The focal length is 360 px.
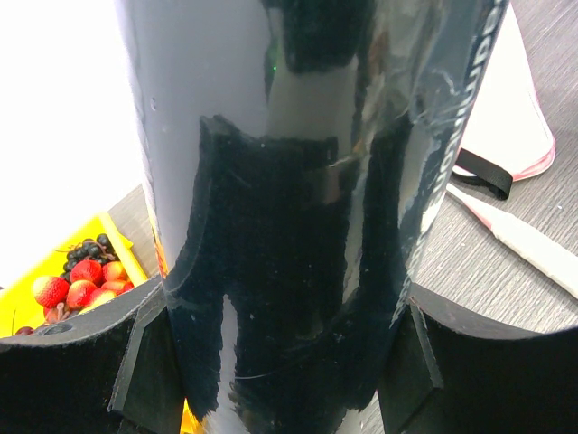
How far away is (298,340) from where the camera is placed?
7.6cm

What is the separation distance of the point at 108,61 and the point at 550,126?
25.25 inches

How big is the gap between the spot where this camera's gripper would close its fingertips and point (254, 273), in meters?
0.08

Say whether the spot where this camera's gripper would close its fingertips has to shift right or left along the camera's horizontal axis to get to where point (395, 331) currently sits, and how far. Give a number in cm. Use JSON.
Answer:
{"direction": "right", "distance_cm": 3.0}

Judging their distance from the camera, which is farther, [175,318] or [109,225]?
[109,225]

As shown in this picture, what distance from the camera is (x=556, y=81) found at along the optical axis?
43.0cm

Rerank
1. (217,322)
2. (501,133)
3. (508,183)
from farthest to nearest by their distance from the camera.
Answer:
(501,133) > (508,183) > (217,322)

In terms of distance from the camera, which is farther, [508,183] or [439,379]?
[508,183]

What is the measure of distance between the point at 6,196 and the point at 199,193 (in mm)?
692

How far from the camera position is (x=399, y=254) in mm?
73

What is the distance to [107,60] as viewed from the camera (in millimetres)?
579

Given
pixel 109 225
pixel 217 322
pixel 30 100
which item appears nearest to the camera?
pixel 217 322

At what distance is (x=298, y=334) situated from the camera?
0.246ft

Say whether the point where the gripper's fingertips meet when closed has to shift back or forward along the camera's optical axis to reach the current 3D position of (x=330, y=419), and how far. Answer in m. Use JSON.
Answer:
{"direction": "back", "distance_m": 0.056}

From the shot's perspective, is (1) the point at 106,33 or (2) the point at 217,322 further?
(1) the point at 106,33

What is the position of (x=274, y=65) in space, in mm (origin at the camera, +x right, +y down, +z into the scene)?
(-2, -21, 49)

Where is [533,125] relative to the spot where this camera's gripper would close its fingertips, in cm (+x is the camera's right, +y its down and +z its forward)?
(26.5, -11.9, 22.8)

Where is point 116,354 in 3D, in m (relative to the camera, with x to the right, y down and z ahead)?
(-0.035, 0.027, 0.071)

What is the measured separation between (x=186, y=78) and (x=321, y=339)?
0.188 feet

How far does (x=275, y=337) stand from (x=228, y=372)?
19mm

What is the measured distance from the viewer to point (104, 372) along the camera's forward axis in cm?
6.6

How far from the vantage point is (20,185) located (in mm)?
587

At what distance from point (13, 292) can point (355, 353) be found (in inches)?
24.31

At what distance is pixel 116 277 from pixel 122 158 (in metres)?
0.27

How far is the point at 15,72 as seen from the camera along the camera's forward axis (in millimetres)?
520

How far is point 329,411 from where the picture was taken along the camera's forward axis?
0.09 m

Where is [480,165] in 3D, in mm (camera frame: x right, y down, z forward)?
(199, -55, 367)
